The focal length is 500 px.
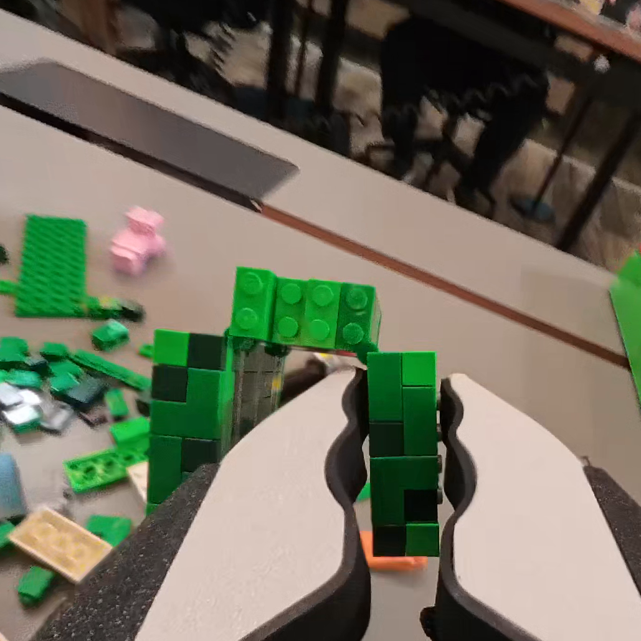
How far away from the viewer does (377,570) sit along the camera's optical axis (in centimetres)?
21.5

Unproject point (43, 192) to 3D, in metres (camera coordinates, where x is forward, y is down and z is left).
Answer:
(0.403, -0.078, 0.181)

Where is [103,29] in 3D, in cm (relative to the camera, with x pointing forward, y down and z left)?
(277.4, -124.7, 91.8)

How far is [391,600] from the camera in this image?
0.670 feet

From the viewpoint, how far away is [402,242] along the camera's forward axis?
18.50 inches

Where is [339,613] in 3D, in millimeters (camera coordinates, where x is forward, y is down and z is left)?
(64, 41, -3)

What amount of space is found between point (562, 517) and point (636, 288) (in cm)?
43.9

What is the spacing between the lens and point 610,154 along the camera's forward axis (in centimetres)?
173.0

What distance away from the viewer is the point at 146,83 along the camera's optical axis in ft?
1.982

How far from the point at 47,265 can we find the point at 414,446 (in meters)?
0.291

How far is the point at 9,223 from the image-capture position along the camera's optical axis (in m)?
0.368

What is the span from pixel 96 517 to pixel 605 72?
1600 millimetres

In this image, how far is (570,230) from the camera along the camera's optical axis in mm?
1861

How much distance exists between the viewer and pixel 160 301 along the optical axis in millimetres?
337

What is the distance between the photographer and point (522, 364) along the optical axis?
0.363 metres
